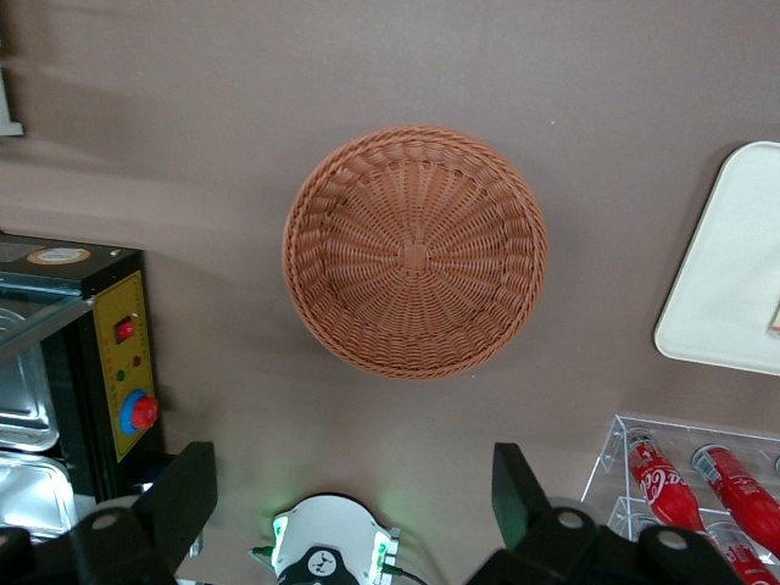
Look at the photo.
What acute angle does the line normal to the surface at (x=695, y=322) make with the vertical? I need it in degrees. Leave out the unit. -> 0
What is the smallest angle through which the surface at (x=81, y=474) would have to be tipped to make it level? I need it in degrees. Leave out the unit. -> 3
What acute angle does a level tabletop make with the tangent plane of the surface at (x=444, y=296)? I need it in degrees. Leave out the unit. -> 3
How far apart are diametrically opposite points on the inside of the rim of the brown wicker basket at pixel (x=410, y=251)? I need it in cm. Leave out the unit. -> 27.7
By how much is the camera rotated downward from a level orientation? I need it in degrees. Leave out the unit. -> 68
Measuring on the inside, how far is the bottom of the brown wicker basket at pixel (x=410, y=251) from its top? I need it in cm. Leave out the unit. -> 4.8
